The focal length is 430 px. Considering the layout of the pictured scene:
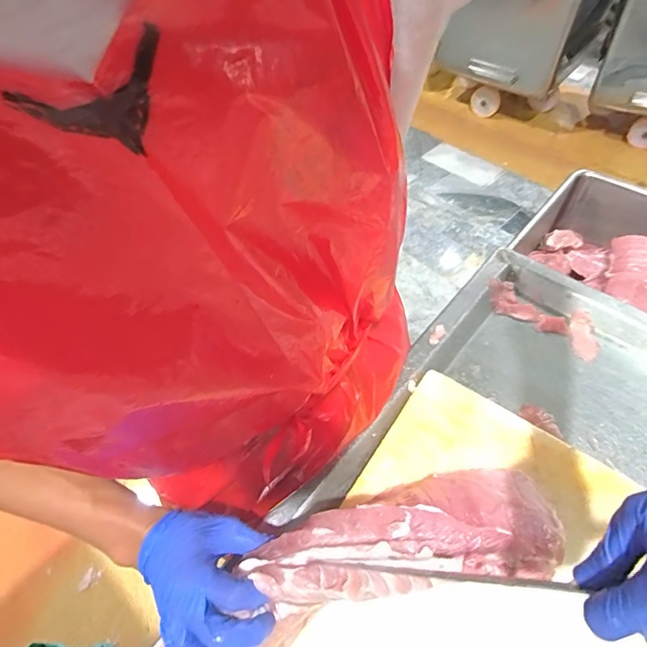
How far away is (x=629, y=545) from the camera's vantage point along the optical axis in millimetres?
252

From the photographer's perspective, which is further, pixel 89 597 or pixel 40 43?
pixel 89 597

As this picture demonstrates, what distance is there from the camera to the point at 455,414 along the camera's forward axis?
1.693 ft

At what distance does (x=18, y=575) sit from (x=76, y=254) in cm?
152.8

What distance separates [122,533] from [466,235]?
1866 mm

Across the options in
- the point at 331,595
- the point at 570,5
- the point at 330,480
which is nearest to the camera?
the point at 331,595

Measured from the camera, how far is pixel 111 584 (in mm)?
1220

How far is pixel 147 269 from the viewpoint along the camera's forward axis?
0.660 feet

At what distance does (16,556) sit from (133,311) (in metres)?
1.516

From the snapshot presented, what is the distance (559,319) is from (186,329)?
554mm

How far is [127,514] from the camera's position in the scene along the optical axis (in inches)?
15.07

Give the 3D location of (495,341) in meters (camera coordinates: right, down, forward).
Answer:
(0.242, 0.026, 0.611)

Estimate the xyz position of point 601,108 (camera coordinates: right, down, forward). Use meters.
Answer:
(1.463, -1.130, 2.283)

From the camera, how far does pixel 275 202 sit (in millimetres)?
203

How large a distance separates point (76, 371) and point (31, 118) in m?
0.107

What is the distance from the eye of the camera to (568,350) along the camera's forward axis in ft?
1.945

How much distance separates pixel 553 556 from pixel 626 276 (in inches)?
32.02

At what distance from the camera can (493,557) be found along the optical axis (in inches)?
14.79

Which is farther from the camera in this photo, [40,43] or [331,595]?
[331,595]

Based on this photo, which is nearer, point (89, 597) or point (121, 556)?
point (121, 556)

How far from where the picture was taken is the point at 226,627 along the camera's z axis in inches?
12.42

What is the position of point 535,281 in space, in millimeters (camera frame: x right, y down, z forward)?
(310, -61, 633)

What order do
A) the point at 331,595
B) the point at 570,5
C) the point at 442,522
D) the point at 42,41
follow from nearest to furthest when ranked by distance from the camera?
the point at 42,41
the point at 331,595
the point at 442,522
the point at 570,5
